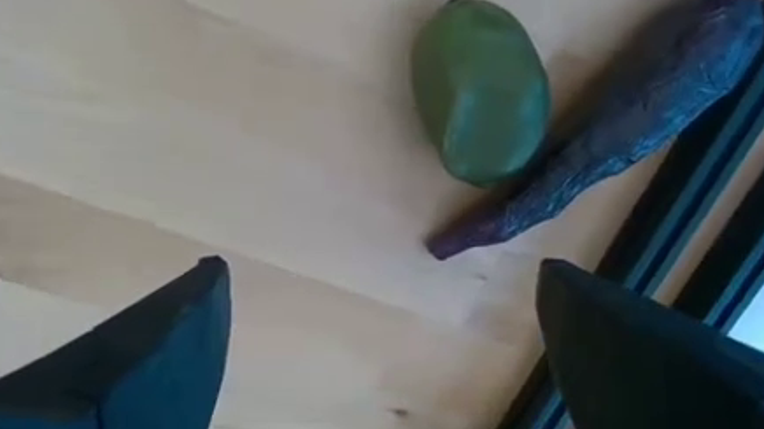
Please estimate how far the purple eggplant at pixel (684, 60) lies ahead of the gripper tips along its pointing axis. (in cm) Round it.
13
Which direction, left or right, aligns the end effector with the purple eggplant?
right
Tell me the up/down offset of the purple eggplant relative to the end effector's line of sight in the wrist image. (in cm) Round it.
up: 3
